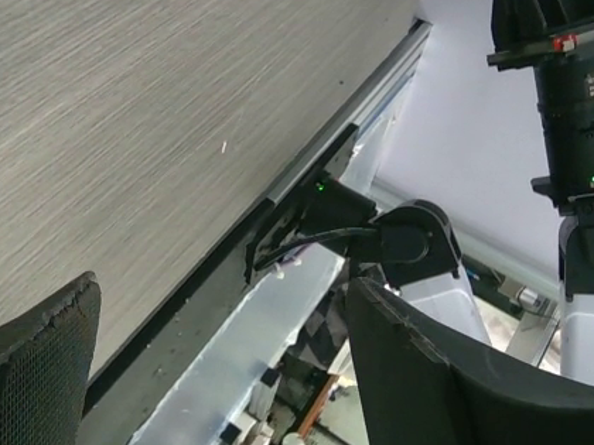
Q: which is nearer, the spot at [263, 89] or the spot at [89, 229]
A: spot at [89, 229]
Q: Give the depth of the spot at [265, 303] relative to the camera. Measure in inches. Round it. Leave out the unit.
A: 25
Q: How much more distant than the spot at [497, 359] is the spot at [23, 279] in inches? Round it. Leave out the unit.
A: 5
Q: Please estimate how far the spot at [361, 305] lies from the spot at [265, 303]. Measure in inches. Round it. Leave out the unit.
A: 21
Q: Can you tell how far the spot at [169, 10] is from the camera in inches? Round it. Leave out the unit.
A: 8
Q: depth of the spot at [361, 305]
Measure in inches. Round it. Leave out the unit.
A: 5
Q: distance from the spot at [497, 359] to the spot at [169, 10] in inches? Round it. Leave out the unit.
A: 7
